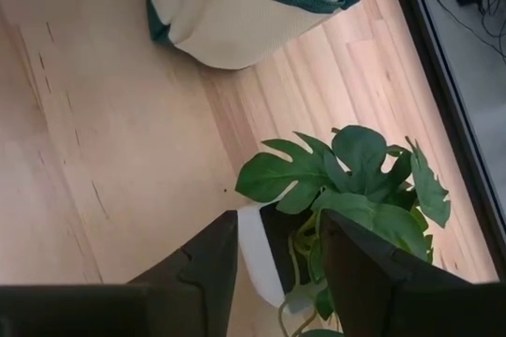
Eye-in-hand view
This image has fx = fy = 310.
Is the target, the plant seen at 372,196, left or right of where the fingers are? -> Going by the photo, right.
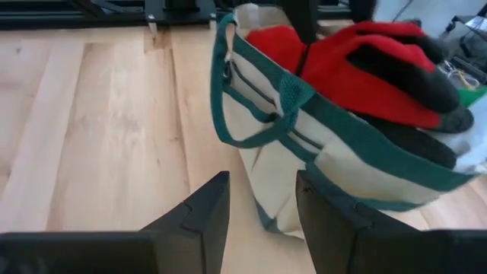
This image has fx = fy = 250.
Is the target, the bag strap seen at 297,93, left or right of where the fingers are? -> Going by the photo, right.
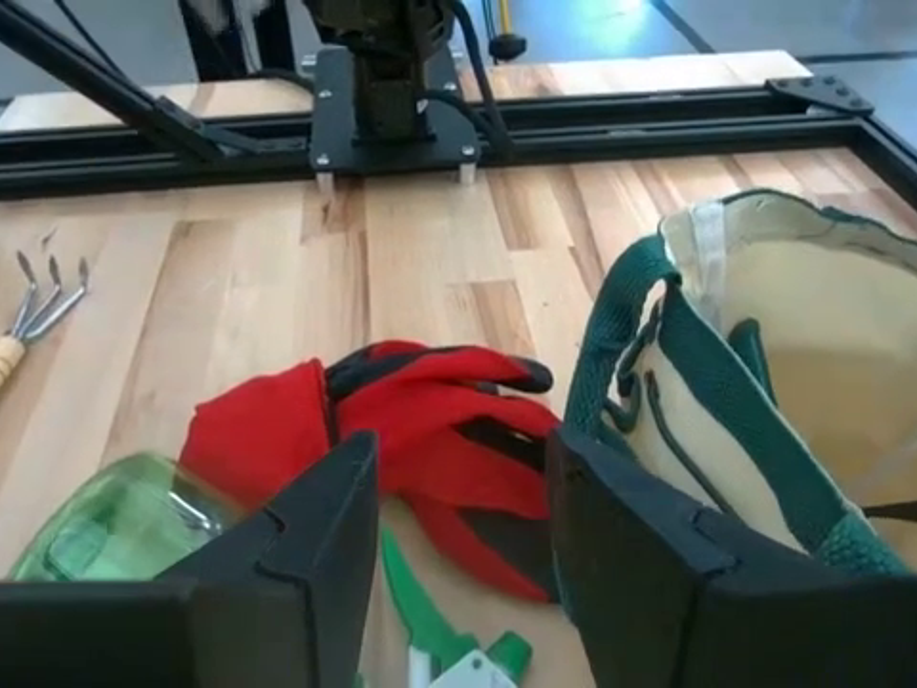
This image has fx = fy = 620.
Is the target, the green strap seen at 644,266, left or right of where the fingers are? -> Going by the photo, right.
